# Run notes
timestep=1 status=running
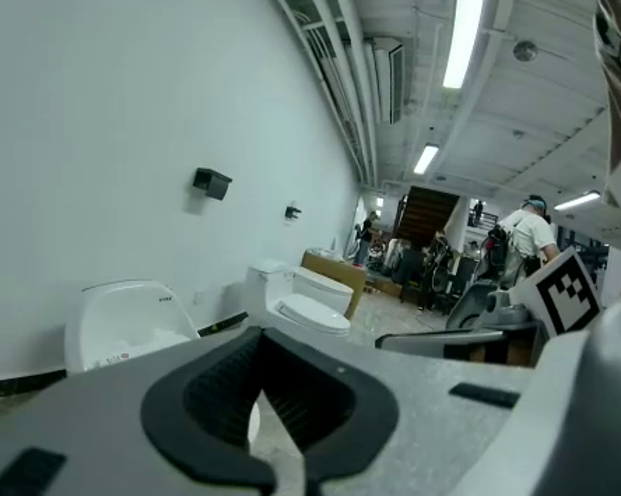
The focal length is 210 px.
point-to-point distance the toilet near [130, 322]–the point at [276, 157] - 1.43 m
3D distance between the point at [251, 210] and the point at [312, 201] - 1.19 m
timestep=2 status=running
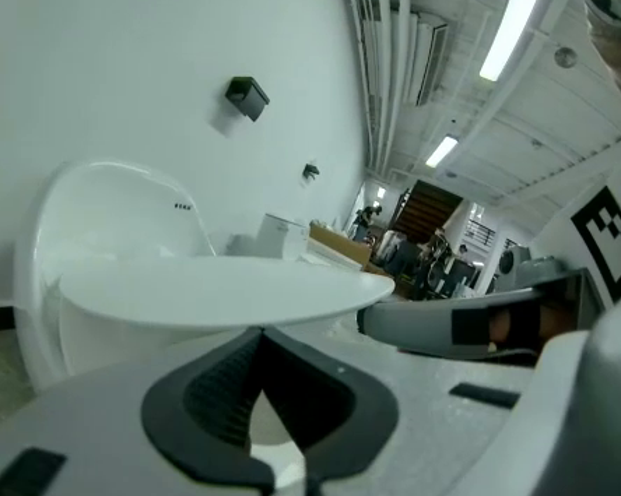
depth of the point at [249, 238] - 1.38 m
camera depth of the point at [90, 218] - 0.23 m
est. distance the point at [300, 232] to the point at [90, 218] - 1.10 m
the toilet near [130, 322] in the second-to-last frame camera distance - 0.49 m
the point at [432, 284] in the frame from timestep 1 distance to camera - 3.70 m
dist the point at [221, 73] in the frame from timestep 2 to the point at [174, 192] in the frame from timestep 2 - 0.60 m
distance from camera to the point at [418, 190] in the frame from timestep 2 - 5.18 m
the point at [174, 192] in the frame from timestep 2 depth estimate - 0.40 m
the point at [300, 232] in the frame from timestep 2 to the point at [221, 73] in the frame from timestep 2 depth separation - 0.67 m
